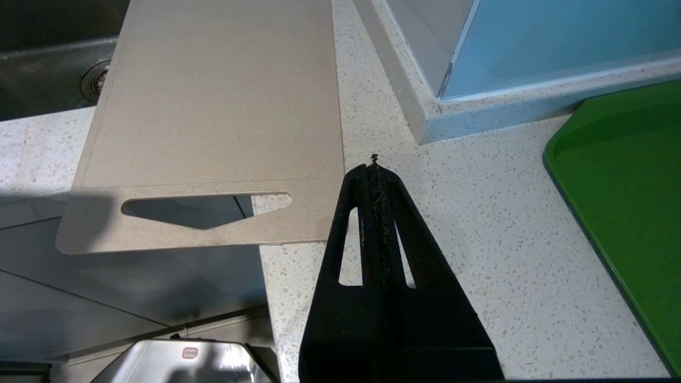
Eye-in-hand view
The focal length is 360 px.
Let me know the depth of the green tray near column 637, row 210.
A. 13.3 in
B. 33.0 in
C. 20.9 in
A.
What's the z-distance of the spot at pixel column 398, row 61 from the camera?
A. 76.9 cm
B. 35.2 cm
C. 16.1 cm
B.
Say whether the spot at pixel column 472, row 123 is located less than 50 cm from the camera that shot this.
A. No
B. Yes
B.
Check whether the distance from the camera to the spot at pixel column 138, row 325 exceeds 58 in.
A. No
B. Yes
A.
